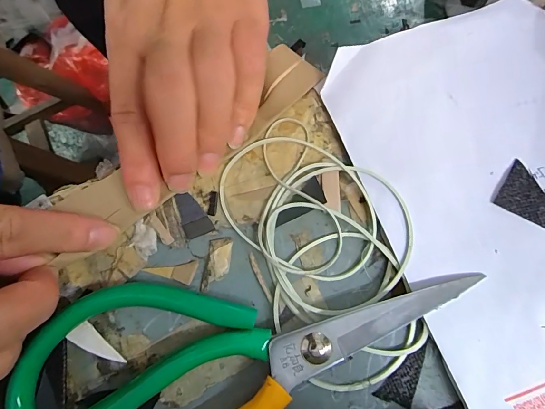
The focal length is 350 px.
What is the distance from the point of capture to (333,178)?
0.17m

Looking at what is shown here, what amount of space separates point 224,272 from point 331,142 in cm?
8.1

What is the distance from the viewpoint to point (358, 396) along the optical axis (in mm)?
145

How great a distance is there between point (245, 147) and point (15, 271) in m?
0.11

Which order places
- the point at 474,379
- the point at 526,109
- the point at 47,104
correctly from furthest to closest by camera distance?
the point at 47,104, the point at 526,109, the point at 474,379

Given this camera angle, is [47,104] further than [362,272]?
Yes

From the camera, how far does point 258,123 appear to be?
173mm

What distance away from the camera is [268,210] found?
0.531 ft

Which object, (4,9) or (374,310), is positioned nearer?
(374,310)

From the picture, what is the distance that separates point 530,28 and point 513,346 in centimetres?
15.6

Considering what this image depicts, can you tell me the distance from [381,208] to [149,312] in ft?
0.37

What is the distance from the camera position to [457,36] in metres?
0.18

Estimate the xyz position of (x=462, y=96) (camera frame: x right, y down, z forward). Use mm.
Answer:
(91, -52, 169)

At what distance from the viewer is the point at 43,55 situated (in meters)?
0.95

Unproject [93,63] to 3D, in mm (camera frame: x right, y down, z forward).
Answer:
(-422, -333, 831)

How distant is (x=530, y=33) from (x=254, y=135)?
149mm

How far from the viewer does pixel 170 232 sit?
160mm

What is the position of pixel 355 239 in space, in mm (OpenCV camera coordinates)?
(38, 16, 162)

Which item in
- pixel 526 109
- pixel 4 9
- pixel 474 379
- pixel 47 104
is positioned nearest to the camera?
pixel 474 379

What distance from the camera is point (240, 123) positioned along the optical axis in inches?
6.50

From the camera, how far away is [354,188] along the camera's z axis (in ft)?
0.55

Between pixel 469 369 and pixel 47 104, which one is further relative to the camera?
pixel 47 104

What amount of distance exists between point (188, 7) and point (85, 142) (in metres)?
0.86
